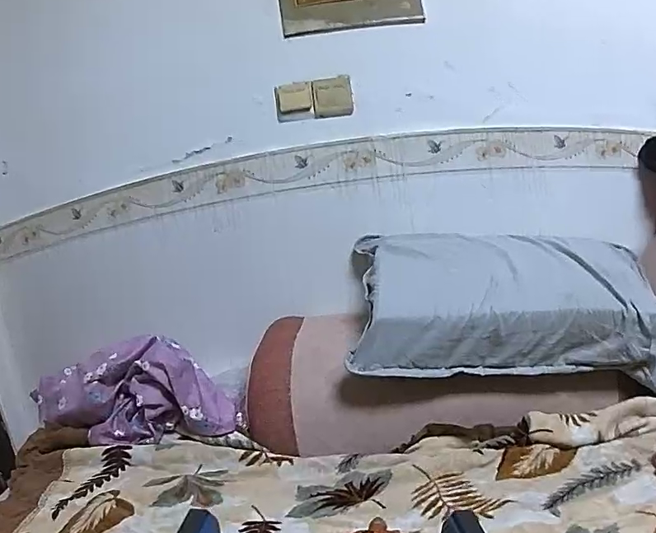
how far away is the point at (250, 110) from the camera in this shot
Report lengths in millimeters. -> 1165 millimeters
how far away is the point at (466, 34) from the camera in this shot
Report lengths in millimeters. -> 1092 millimeters
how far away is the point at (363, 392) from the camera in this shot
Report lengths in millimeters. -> 901 millimeters
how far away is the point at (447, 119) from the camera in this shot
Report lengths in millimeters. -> 1123 millimeters
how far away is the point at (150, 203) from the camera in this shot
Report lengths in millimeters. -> 1212 millimeters
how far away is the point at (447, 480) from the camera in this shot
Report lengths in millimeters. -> 750 millimeters
